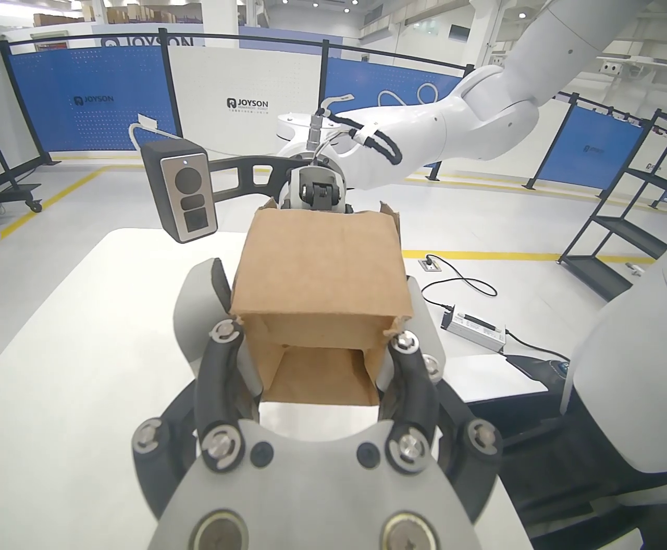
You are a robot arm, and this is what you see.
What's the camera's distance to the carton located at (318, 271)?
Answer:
Maybe 10.4cm.
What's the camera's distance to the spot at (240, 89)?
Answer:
Maybe 229.0cm.
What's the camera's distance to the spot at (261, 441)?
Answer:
Maybe 6.1cm.
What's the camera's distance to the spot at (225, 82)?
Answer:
Maybe 224.1cm.
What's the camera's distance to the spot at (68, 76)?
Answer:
Maybe 201.9cm.
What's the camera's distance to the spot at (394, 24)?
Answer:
Maybe 441.4cm.
